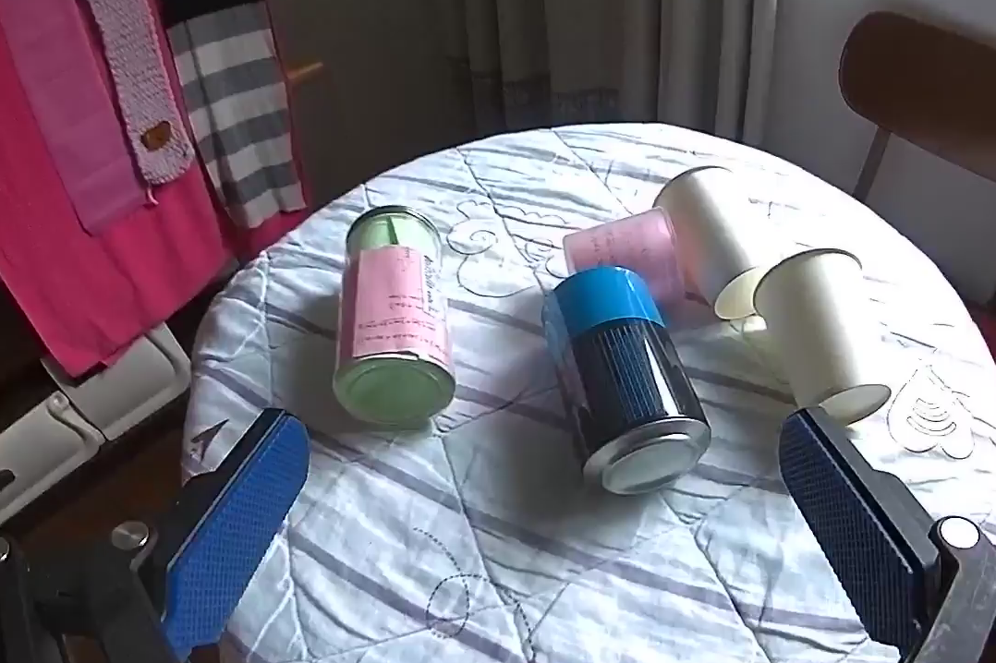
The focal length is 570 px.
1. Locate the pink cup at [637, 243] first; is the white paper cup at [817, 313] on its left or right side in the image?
Right.
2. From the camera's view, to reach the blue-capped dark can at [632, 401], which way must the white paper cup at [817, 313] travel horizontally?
Left.
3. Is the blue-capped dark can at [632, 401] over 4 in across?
No.
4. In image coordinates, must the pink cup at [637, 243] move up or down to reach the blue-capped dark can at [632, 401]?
Down.
